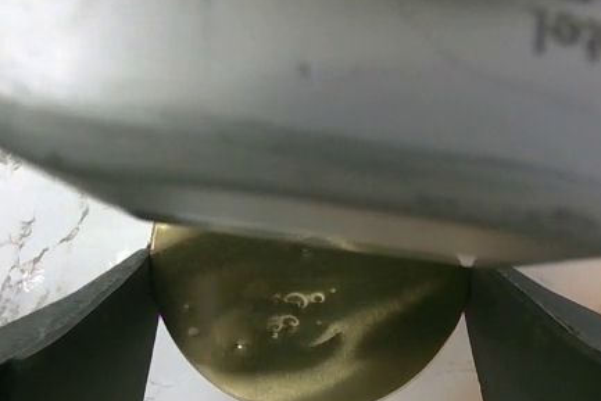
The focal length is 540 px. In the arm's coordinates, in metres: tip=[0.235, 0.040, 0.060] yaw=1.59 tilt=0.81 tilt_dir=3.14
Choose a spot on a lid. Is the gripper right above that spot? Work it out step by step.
Lid: at (308, 339)
Where the gripper would land: (312, 269)
Error right in the picture ≈ -0.001 m
Error up in the picture ≈ -0.016 m
Picture right, in the arm's axes = (cos(yaw), sin(yaw)) = (cos(1.59), sin(1.59)) = (-0.019, 1.000)
Picture up, in the arm's axes = (-sin(yaw), cos(yaw)) = (-1.000, -0.019)
Move = error right × picture right + error up × picture up = -0.001 × (-0.019, 1.000) + (-0.016) × (-1.000, -0.019) = (0.016, -0.001) m
Target = tip + move = (0.235, 0.040) + (0.016, -0.001) = (0.251, 0.039) m
Length of the move = √(0.016² + (-0.001)²) = 0.016 m
Lined up (within 0.02 m)? 0.016 < 0.02, so yes
